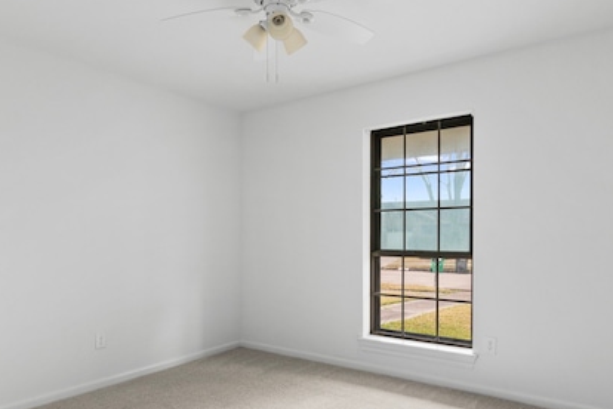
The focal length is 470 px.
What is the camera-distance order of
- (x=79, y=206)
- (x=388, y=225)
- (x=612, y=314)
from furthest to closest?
1. (x=388, y=225)
2. (x=79, y=206)
3. (x=612, y=314)

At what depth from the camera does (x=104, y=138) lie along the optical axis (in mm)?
3871

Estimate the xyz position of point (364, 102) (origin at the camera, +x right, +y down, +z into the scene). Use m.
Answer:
(0.52, -0.89, 4.30)

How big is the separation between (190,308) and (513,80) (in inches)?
133

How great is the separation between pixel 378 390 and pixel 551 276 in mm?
1518

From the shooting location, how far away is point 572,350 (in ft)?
10.5

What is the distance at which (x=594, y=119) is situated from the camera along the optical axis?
321cm

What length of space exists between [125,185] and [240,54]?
1.47m

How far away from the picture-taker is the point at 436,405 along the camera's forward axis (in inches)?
130

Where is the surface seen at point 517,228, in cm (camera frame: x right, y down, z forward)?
(153, 18, 347)

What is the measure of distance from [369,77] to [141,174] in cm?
214

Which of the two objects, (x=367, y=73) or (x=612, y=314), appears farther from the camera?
(x=367, y=73)

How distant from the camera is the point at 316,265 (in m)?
4.54

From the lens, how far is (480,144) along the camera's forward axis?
3671mm

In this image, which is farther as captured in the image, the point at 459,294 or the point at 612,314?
the point at 459,294

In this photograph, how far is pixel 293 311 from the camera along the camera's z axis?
4.66 m

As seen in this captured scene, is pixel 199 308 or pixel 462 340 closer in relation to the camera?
pixel 462 340

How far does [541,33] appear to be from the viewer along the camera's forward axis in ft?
10.7

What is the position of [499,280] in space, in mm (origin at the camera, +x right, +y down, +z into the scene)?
(1434, 573, 3524)

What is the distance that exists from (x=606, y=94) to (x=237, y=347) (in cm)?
392

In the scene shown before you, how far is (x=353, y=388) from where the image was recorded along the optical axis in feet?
12.0

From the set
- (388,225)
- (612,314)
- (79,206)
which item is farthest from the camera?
(388,225)

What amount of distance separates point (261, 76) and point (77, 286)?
2.26m
